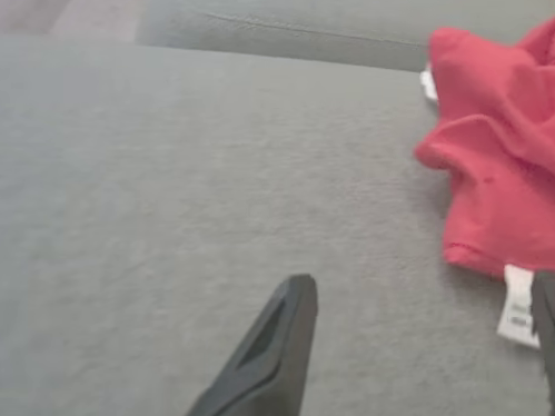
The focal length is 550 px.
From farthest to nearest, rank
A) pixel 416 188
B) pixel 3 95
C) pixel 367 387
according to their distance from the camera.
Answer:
pixel 3 95 → pixel 416 188 → pixel 367 387

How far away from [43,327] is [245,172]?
10.4cm

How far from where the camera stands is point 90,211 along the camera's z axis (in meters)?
0.232

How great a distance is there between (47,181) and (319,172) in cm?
11.0

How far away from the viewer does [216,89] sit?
0.329 metres

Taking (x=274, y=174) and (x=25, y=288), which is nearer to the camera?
(x=25, y=288)

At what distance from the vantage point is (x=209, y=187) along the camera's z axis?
0.247 m

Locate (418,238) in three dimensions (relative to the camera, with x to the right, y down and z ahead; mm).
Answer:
(59, 13, 225)

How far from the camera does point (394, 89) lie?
13.64 inches

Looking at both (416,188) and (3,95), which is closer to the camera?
(416,188)

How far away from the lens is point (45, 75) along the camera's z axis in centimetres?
32.8

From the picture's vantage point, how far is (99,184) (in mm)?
247

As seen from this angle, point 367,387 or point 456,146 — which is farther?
point 456,146

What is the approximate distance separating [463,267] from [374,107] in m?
0.141

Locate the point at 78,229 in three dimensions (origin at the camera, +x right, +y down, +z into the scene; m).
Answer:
(-0.071, 0.009, 0.224)

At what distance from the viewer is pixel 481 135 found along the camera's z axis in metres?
0.216

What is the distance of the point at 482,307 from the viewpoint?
0.195 meters

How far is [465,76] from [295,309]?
0.171 meters

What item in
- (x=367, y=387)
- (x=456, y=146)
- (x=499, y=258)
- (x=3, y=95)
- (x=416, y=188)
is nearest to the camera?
(x=367, y=387)

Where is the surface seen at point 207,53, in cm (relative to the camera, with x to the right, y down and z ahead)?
(-4.2, -9.8, 37.4)

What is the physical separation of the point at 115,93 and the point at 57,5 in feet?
3.951

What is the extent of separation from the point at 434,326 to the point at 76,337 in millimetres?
116

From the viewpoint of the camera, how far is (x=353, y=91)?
1.111ft
